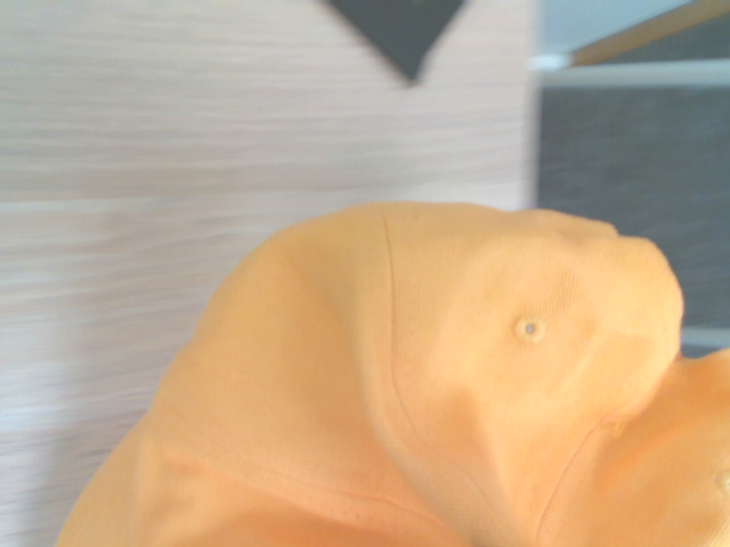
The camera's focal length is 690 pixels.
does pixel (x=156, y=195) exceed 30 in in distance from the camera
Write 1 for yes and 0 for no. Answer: 0
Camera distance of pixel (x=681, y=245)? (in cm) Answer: About 135.7 cm from the camera.
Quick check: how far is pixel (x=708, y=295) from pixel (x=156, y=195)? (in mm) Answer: The distance is about 1338 mm.
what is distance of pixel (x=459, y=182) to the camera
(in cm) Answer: 36.3 cm.
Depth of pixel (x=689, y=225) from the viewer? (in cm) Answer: I'd say 135.7 cm.
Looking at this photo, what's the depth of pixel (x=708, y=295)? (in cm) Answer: 139.4 cm.
